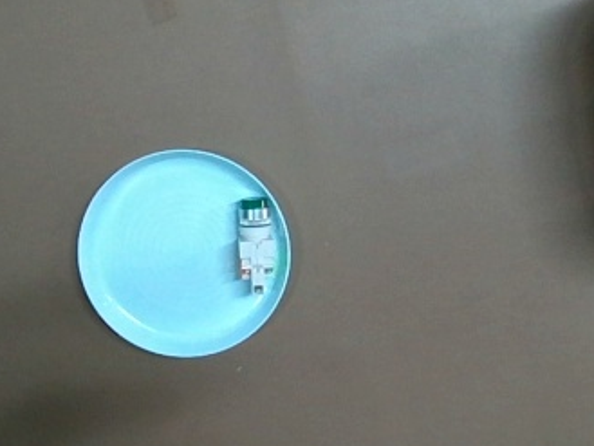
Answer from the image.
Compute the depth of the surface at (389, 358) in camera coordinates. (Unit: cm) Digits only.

64.9

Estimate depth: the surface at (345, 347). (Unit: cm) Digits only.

64.5

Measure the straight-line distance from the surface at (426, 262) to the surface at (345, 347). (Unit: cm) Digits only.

10.7

